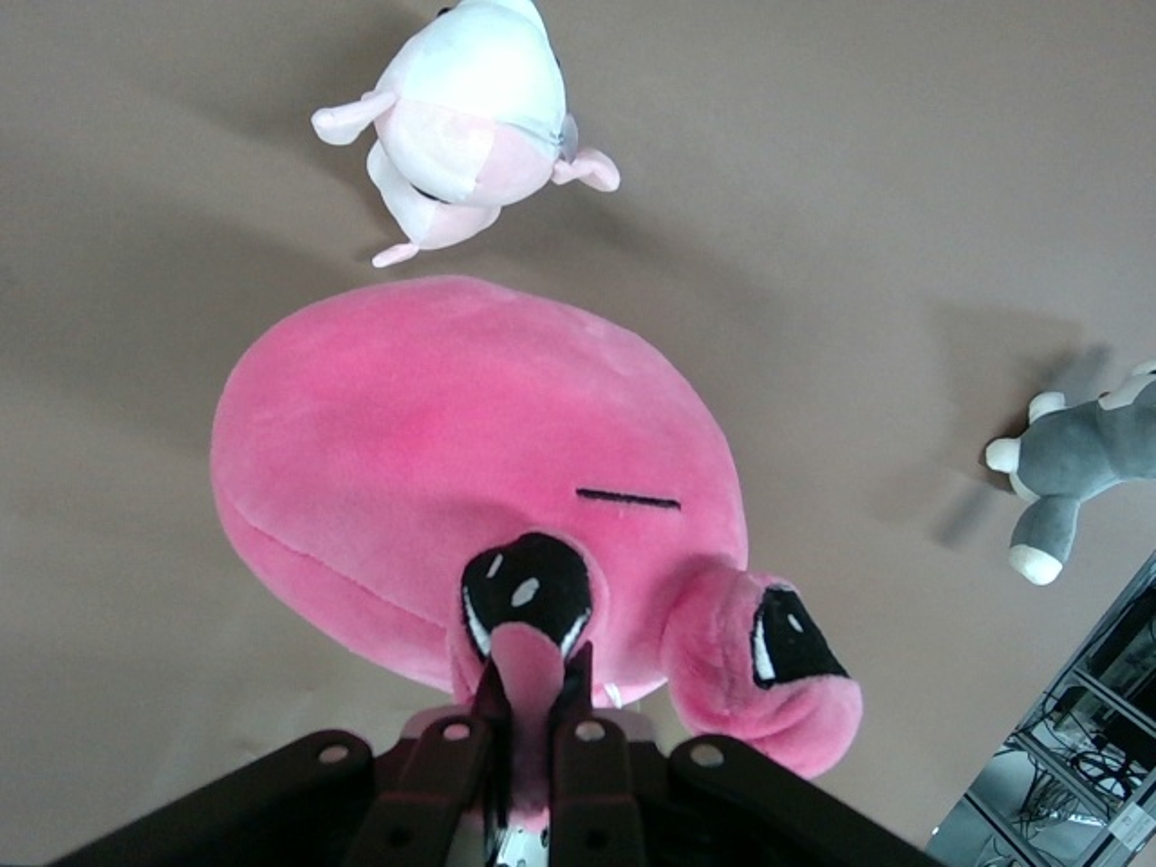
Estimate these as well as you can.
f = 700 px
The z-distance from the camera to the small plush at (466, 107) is 0.350 m.
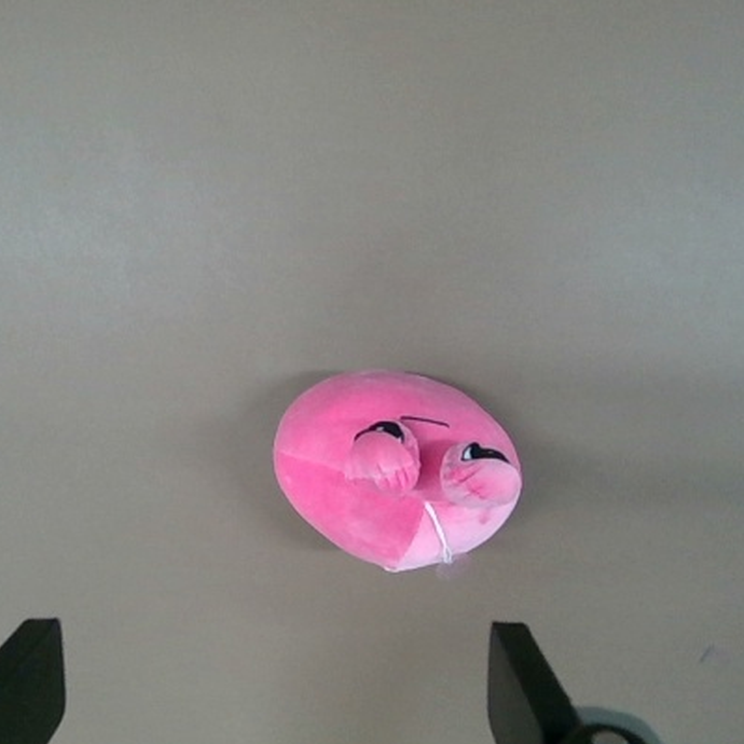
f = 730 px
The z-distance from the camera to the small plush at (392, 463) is 0.454 m.
